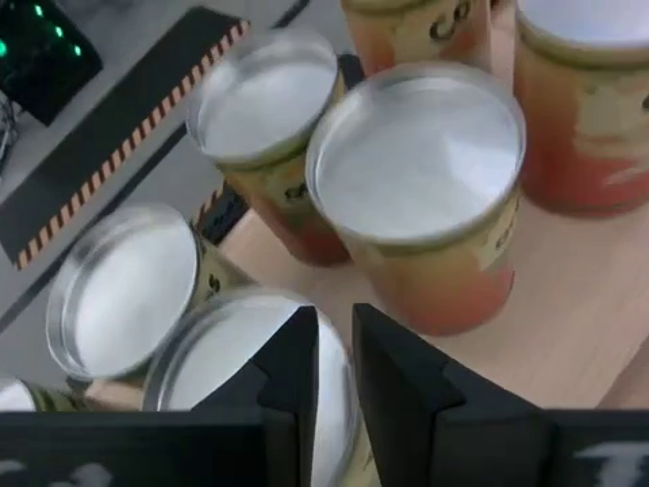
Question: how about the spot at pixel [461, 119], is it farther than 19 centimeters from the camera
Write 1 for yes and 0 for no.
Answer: 0

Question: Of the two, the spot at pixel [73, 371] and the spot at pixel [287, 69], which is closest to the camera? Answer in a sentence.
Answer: In the depth comparison of the spot at pixel [73, 371] and the spot at pixel [287, 69], the closer one is the spot at pixel [73, 371].

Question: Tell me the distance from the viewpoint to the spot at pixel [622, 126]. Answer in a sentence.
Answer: The picture puts the spot at pixel [622, 126] at a depth of 16.0 centimeters.

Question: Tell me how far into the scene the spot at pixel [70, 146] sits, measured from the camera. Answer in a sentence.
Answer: The picture puts the spot at pixel [70, 146] at a depth of 192.2 centimeters.

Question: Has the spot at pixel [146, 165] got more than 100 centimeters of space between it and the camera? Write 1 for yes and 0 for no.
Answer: 1

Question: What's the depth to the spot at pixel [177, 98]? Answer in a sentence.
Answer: Along the camera's viewing axis, the spot at pixel [177, 98] is 179.8 centimeters out.

